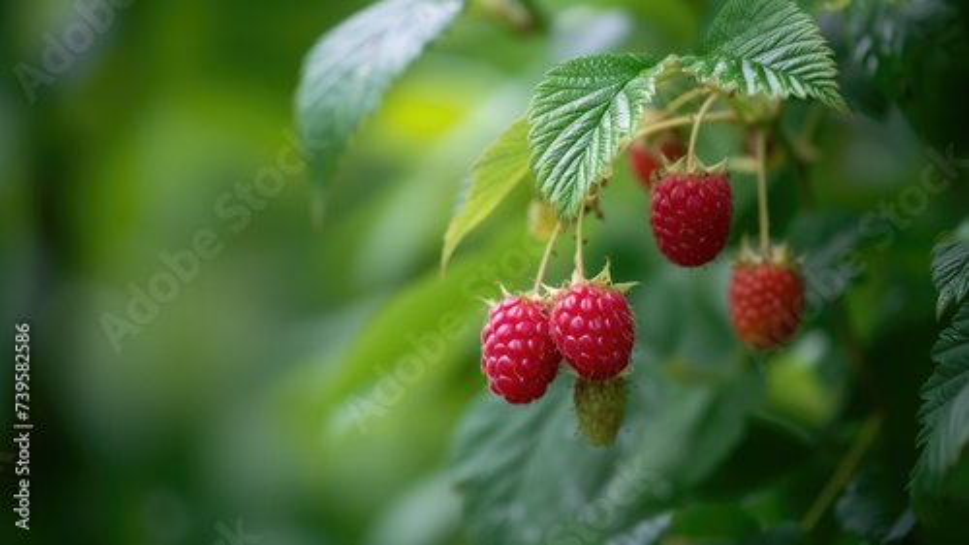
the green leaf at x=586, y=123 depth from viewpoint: 36 cm
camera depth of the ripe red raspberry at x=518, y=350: 38 cm
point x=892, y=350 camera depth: 47 cm
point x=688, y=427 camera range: 48 cm
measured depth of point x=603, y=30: 53 cm
